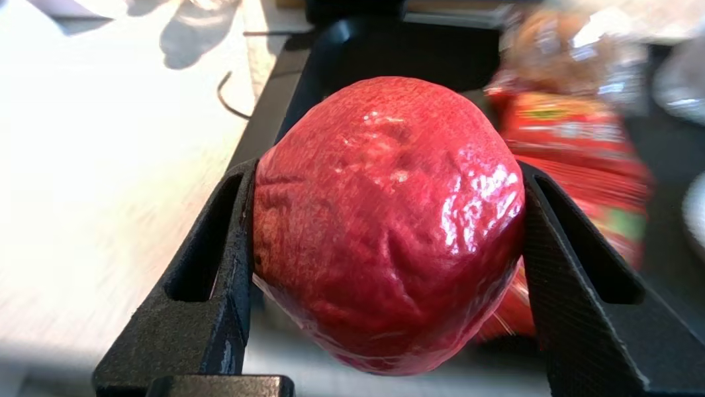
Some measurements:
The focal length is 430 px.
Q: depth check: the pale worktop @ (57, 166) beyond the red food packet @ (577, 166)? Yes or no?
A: yes
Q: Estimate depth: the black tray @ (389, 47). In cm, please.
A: 37.2
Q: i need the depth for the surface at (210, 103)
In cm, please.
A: 35.7
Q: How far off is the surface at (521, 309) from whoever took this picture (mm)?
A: 212
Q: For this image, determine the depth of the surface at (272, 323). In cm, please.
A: 24.0
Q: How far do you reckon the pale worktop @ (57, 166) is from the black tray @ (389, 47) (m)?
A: 0.281
